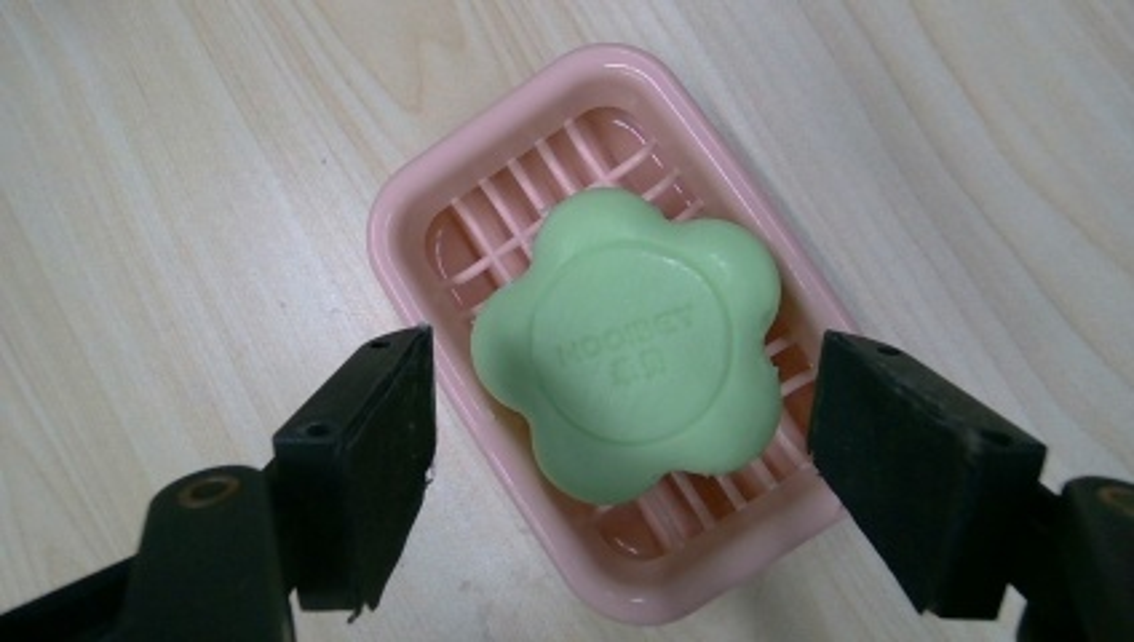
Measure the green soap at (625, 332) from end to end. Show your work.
True size ≈ 6.1 cm
Edge pixels: (625, 193), (625, 498)
Apparent size = 498 - 193 = 305 px
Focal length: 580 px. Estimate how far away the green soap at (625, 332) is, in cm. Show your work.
Depth = focal length × true size / apparent size = 580 × 6.1 / 305 = 11.6 cm
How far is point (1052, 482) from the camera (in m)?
0.15
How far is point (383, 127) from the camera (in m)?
0.18
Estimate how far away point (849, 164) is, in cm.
15.9
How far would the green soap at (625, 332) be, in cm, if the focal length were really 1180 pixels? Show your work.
Depth = focal length × true size / apparent size = 1180 × 6.1 / 305 = 23.6 cm
